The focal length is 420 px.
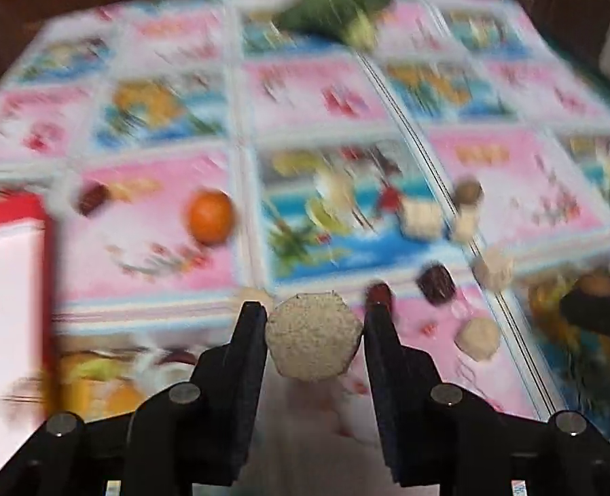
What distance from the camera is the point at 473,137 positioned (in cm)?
34.8

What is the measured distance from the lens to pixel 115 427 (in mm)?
75

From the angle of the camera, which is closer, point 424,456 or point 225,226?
point 424,456

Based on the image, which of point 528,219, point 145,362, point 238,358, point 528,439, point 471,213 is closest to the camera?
point 528,439

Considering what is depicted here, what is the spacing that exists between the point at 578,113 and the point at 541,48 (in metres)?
0.20

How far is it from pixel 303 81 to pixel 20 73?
36.4 centimetres

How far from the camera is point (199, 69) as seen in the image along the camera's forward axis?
41.4 cm

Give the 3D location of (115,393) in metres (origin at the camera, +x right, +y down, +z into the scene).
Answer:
(-0.100, 0.080, 0.199)

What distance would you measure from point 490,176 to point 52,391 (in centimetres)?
34.0

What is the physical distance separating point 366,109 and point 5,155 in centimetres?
34.6

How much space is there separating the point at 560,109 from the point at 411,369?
17.39 inches

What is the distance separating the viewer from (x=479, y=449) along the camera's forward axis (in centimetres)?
6.7

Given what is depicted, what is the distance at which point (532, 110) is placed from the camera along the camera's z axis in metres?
0.39

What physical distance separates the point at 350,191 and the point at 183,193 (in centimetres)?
12.1

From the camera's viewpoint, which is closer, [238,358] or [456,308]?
[238,358]

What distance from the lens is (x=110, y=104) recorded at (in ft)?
1.21

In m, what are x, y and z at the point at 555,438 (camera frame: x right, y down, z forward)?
(0.047, 0.038, 0.064)

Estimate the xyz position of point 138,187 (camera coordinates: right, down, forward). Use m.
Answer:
(-0.125, -0.043, 0.296)

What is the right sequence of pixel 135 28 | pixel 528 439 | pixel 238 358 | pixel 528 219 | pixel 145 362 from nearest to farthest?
pixel 528 439 < pixel 238 358 < pixel 145 362 < pixel 528 219 < pixel 135 28

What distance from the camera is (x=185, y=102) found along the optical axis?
371 millimetres

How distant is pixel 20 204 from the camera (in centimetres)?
23.8

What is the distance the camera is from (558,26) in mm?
1206

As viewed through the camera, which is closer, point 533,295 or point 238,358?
point 238,358
